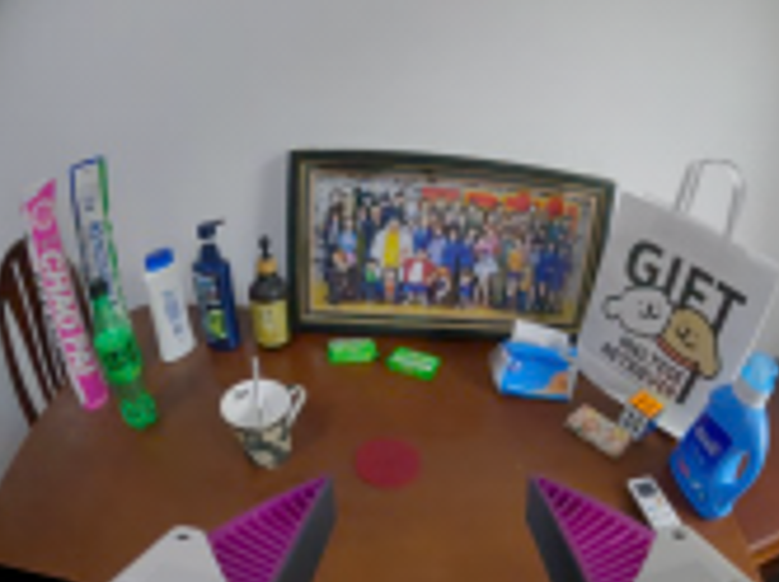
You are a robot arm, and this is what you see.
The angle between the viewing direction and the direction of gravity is 63°.
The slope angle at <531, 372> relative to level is 71°.
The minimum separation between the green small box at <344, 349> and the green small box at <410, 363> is 0.025 metres.
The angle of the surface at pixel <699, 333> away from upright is 3°.
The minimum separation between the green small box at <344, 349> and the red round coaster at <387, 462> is 0.185 metres.
